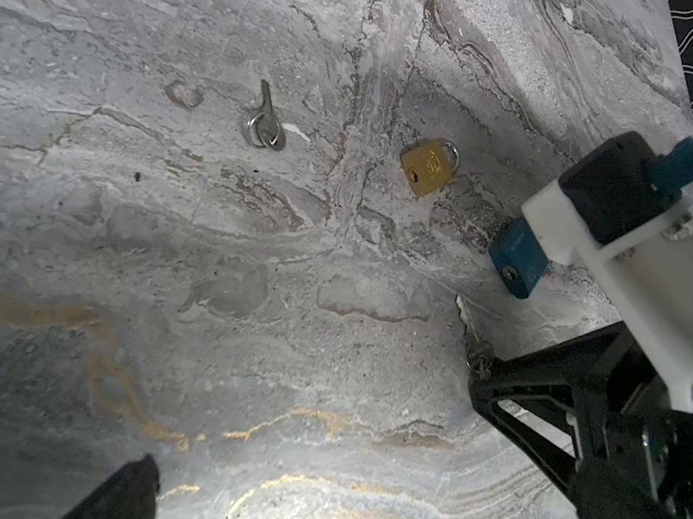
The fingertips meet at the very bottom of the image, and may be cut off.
For a student exercise: find the displacement, in the gripper frame, from the fingertips to the small key near [263, 126]. (in inches) Format: JSON Use signs: + is right and up and forward. Answer: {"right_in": -1.7, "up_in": 1.6, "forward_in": 5.4}
For a student exercise: find the displacement, in the gripper frame, from the fingertips to the small brass padlock. (in inches) Format: JSON Count right and up and forward as positive. Answer: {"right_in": 1.4, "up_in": 0.5, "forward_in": 6.8}
